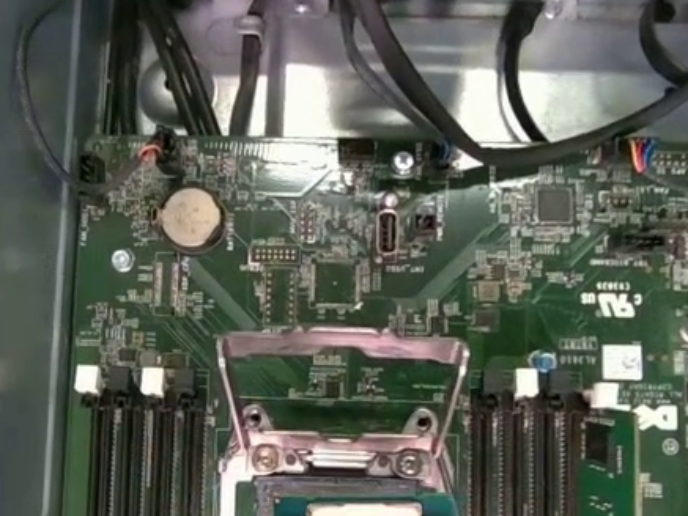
Prompt: how far away is the cpu cover at (340, 340) from the camera in this shot
(A) 20.5 centimetres (B) 38.8 centimetres (C) 73.2 centimetres
Response: A

Prompt: how far away is the surface at (438, 222) from the camera in this shot
(A) 21.5 centimetres (B) 13.5 centimetres
Response: A

Prompt: how far away is the surface at (332, 120) from the camera in this shot
(A) 45.5 centimetres (B) 23.5 centimetres
Response: B

Prompt: how far away is the surface at (194, 38) from the camera in this shot
(A) 47.4 centimetres (B) 24.3 centimetres
Response: B

Prompt: how far away is the surface at (496, 488) from the camera in this shot
(A) 19.7 centimetres (B) 10.4 centimetres
Response: A

